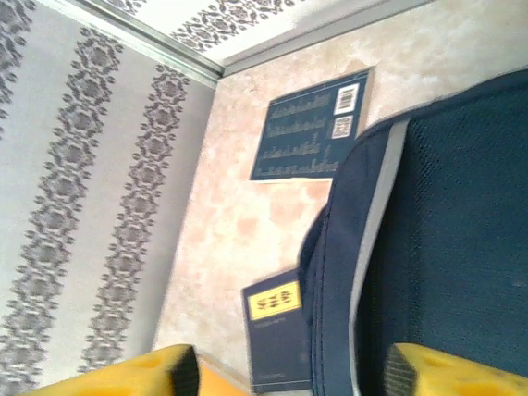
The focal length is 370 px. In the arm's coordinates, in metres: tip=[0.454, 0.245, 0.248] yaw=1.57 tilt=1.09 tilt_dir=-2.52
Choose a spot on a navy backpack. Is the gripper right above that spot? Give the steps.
Navy backpack: pixel (446, 241)
Where the gripper would land: (514, 358)
Error right in the picture ≈ -0.023 m
Error up in the picture ≈ 0.070 m
Picture right, in the arm's axes = (cos(yaw), sin(yaw)) = (cos(1.57), sin(1.57)) = (0.001, 1.000)
Picture up, in the arm's axes = (-sin(yaw), cos(yaw)) = (-1.000, 0.001)
Move = error right × picture right + error up × picture up = -0.023 × (0.001, 1.000) + 0.070 × (-1.000, 0.001) = (-0.070, -0.023) m
Goal = tip + move = (0.454, 0.245) + (-0.070, -0.023) = (0.384, 0.222) m
Distance to move = √((-0.070)² + (-0.023)²) = 0.074 m
Lined up (within 0.02 m)? 0.074 ≥ 0.02, so no
